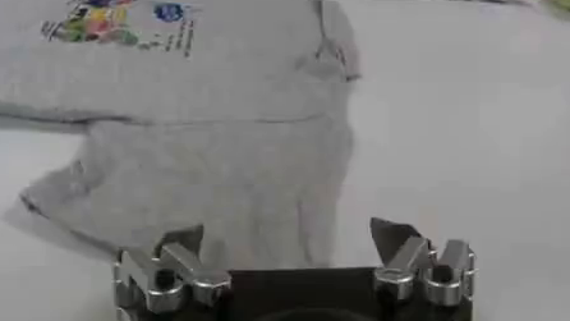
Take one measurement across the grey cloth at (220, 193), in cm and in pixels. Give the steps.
Real size ≈ 19.0 cm
Edge pixels: (26, 203), (339, 188)
Size in the image = √((339 − 26)² + (203 − 188)²) = 313 px
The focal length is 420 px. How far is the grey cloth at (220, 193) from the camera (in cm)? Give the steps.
Distance from the camera = focal length × real size ÷ size in the image = 420 × 19.0 ÷ 313 = 25.5 cm
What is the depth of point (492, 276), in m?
0.241
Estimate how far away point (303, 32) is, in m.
0.495
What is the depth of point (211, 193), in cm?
26.6
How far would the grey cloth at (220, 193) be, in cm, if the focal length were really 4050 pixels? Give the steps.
Distance from the camera = focal length × real size ÷ size in the image = 4050 × 19.0 ÷ 313 = 245.8 cm
